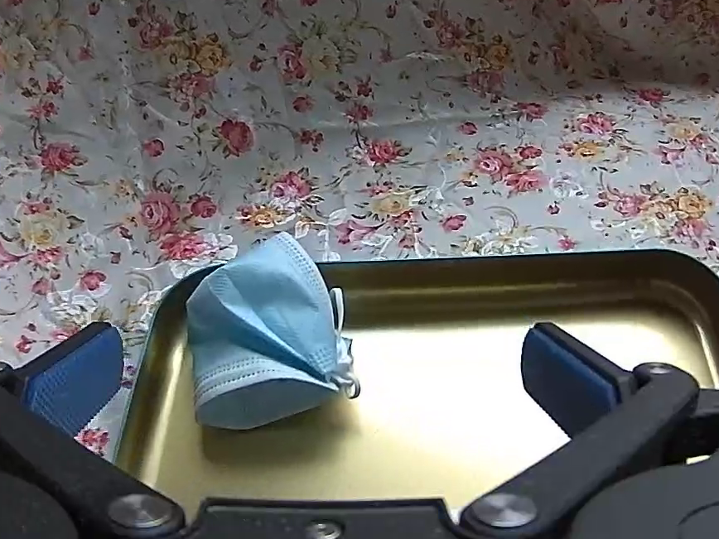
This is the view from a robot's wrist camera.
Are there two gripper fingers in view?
Yes, there is one on the left and one on the right.
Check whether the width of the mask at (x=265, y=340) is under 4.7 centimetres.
No
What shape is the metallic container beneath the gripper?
Rectangular with rounded corners
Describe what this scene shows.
A folded light blue face mask sits in a shiny gold-coloured tray with rounded corners. Behind and beside the tray is a pale cloth printed with pink, red and yellow flowers. The black arms and blue pads of a gripper reach in from the bottom of the view.
